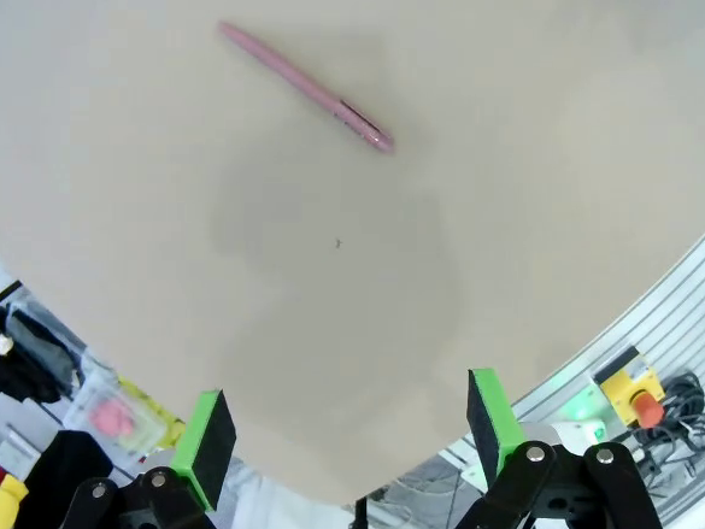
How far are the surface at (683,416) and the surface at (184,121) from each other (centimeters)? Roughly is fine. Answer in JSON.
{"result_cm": 80}
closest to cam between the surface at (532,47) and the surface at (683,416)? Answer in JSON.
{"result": "surface at (532,47)"}
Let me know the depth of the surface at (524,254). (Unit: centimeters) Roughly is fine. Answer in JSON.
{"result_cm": 32}
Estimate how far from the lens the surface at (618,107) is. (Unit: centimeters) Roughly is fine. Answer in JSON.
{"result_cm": 27}
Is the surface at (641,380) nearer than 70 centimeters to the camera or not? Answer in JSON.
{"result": true}
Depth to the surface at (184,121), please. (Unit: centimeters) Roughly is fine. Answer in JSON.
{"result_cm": 28}
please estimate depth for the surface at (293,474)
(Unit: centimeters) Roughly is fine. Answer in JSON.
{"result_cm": 42}
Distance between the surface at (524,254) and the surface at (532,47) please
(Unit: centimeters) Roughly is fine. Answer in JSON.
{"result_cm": 15}
